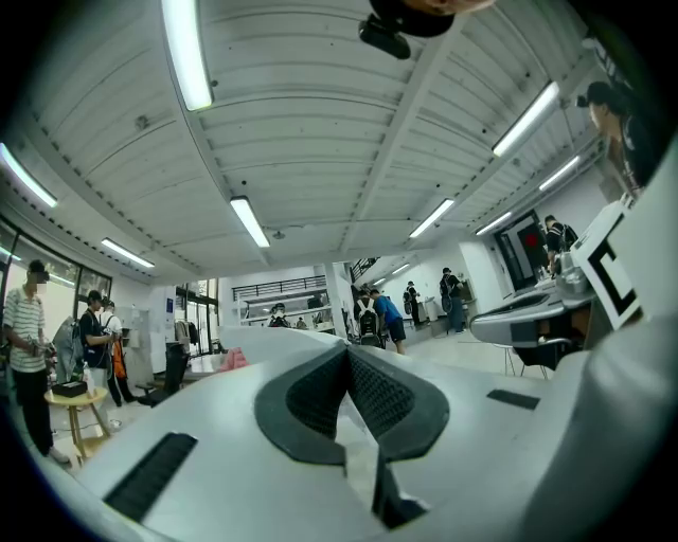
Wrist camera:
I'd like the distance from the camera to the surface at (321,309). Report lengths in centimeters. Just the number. 322.1
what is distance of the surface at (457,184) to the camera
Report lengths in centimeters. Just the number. 232.0
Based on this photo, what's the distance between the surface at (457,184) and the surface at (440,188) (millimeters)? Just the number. 355
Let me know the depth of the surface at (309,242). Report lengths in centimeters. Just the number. 351.4
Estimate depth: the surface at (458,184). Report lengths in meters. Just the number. 2.312
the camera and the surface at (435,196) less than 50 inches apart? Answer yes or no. no
